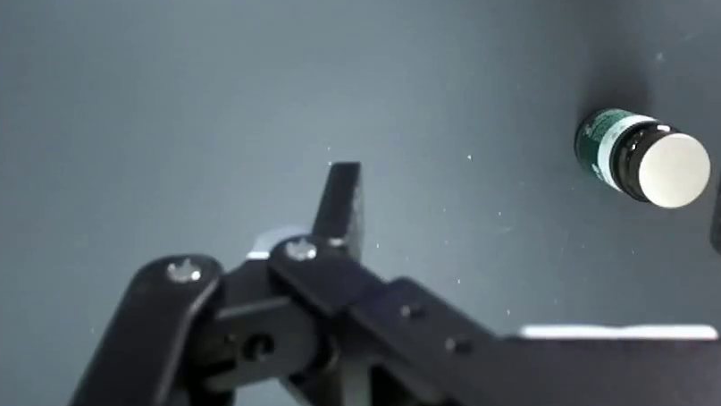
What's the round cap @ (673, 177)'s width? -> 55 mm
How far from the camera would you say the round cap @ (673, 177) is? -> 480 mm
